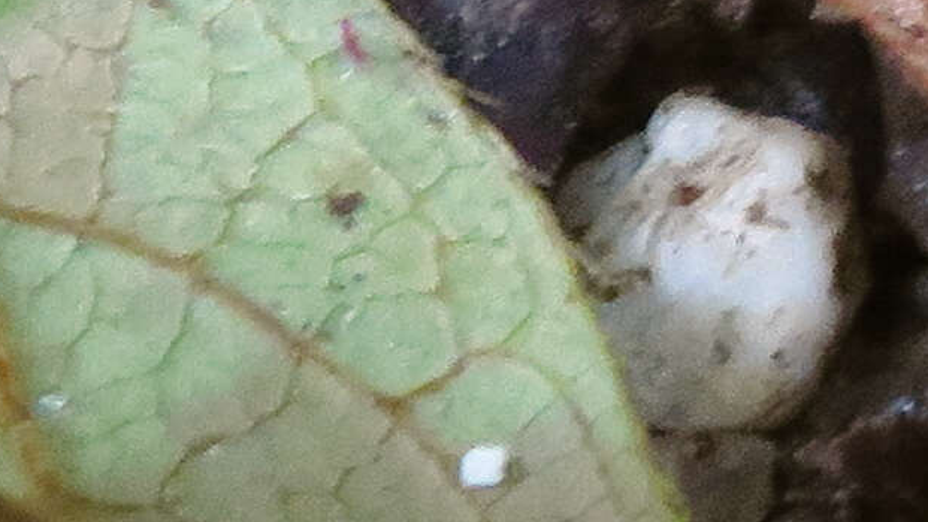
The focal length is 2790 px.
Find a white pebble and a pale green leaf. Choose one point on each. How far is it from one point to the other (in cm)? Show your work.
White pebble: pixel (718, 262), depth ≈ 8.6 cm
Pale green leaf: pixel (242, 296), depth ≈ 8.0 cm
Offset across the image ≈ 1.4 cm
Depth offset = 8.6 - 8.0 = 0.6 cm
Total distance = sqrt(offset across the image^2 + depth offset^2) = sqrt(1.4^2 + 0.6^2) = 1.5 cm
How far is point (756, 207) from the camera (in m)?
0.087
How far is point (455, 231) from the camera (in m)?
0.080
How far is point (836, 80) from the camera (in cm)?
9.4
